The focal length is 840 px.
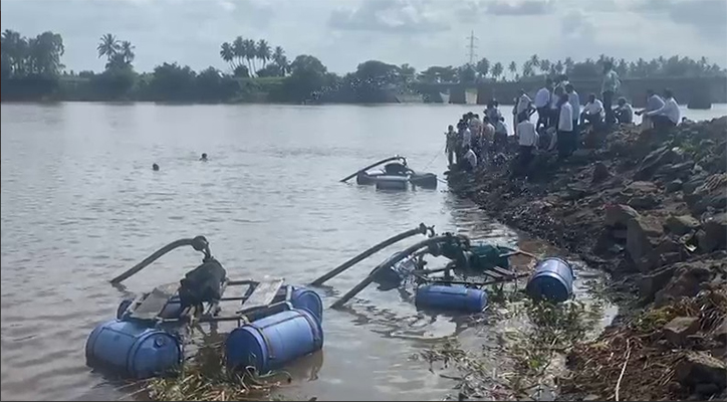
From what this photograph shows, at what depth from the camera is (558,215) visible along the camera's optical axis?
1906 cm

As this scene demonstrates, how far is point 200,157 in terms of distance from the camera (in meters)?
44.9

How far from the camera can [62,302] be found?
12500 mm

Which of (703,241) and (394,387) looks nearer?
(394,387)

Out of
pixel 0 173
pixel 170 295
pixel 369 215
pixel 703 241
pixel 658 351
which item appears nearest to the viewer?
pixel 0 173

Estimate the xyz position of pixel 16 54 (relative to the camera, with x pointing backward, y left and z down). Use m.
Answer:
(-3.55, 1.47, -0.62)

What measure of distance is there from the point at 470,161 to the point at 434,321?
18644 millimetres

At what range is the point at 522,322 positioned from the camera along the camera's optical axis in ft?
37.1

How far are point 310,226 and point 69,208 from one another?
7892 millimetres

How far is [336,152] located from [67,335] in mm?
39052

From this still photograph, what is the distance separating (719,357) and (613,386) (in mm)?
982

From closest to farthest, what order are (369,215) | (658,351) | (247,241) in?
1. (658,351)
2. (247,241)
3. (369,215)

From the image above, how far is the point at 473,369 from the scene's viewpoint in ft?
30.2

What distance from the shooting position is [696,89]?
71125 mm

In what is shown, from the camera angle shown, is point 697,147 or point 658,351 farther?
point 697,147

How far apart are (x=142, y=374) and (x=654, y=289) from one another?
700cm

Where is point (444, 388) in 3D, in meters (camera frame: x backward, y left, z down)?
(-8.67, -0.83, 1.93)

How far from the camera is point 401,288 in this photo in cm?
1335

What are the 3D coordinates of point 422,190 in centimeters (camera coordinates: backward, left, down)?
(-2862, -200, -36)

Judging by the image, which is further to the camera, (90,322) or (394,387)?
(90,322)

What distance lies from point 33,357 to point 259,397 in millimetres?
2796

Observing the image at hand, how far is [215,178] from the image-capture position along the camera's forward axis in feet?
113

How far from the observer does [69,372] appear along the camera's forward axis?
9.12 meters
